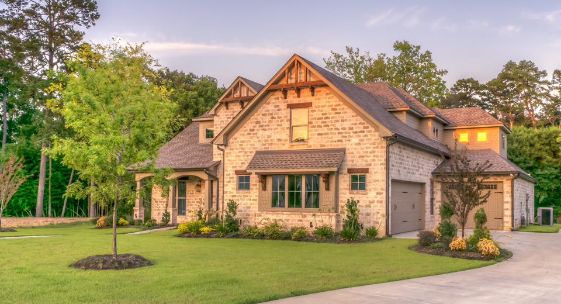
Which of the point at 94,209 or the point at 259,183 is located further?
the point at 94,209

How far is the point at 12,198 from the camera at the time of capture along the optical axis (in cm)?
3086

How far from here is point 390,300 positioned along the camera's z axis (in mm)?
7566

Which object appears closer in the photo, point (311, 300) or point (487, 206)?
point (311, 300)

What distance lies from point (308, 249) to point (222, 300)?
7595 millimetres

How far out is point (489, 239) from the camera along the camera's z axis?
535 inches

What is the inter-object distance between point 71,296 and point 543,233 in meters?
21.0

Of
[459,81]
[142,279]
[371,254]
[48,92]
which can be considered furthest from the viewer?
[459,81]

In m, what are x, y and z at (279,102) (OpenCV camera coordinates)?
(-0.04, -2.19, 20.59)

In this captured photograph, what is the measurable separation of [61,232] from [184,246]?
9.43 meters

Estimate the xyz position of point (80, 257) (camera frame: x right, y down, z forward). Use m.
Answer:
(-5.36, 2.83, 12.41)

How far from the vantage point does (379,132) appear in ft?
59.4

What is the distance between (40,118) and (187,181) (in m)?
14.7

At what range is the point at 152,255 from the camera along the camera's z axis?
511 inches

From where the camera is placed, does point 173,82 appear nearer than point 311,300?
No

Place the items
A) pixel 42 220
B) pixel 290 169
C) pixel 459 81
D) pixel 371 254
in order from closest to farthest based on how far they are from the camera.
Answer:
pixel 371 254
pixel 290 169
pixel 42 220
pixel 459 81

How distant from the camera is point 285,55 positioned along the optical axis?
2261 cm

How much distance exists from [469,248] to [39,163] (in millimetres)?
29022

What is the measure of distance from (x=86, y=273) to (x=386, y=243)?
33.0 ft

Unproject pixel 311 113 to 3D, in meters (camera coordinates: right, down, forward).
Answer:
(1.34, -1.67, 19.88)

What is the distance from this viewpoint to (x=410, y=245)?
604 inches

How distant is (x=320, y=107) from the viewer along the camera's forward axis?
64.7 ft

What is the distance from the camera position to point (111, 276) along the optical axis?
9570 mm
